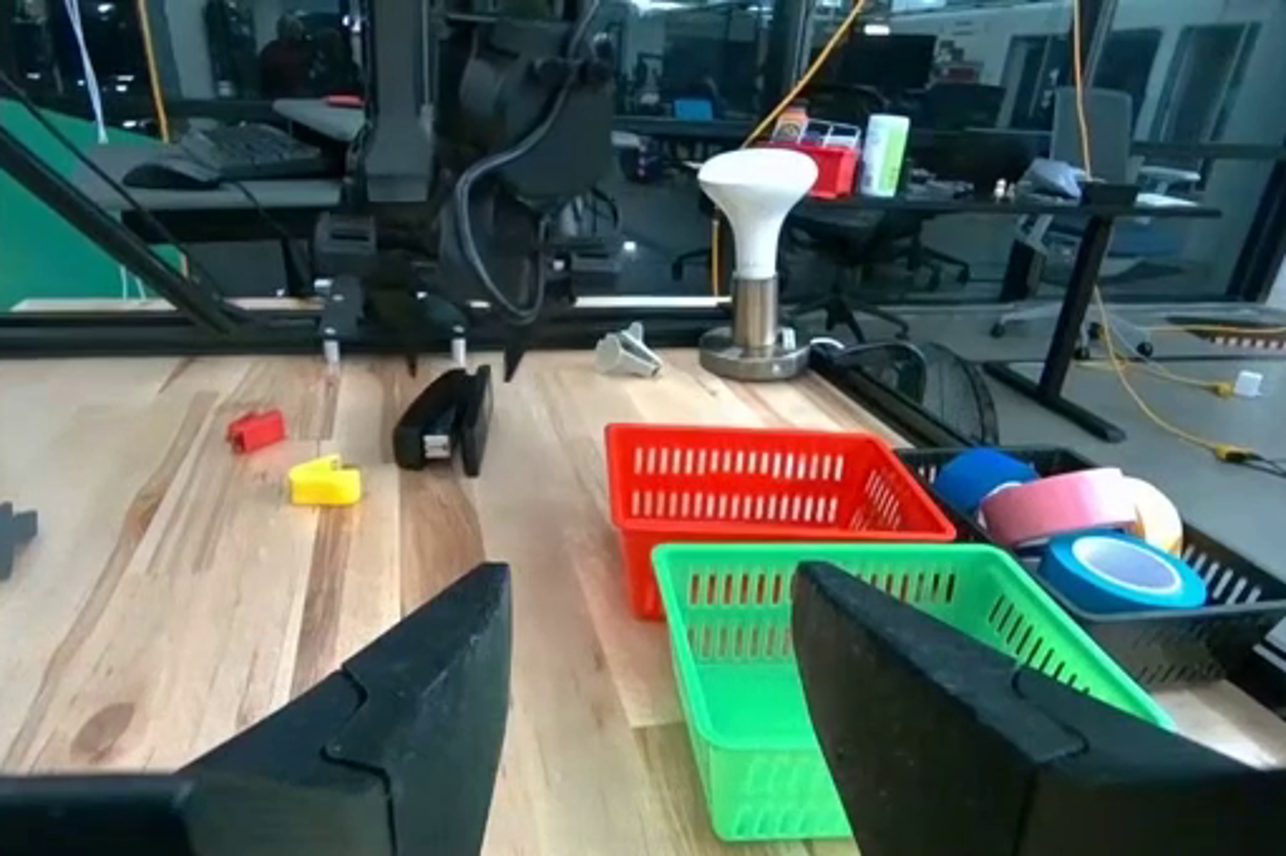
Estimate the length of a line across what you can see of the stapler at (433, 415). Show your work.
Real span ≈ 5.6 cm
Endpoints: (403, 412), (488, 422)
Apparent span = √((488 − 403)² + (422 − 412)²) = 86 px
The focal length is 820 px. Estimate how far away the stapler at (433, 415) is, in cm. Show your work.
Depth = focal length × real span ÷ apparent span = 820 × 5.6 ÷ 86 = 53.4 cm
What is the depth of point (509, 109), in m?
0.386
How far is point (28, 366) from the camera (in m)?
0.654
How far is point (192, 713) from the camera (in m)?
0.318
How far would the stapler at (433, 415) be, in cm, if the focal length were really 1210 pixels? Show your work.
Depth = focal length × real span ÷ apparent span = 1210 × 5.6 ÷ 86 = 78.8 cm
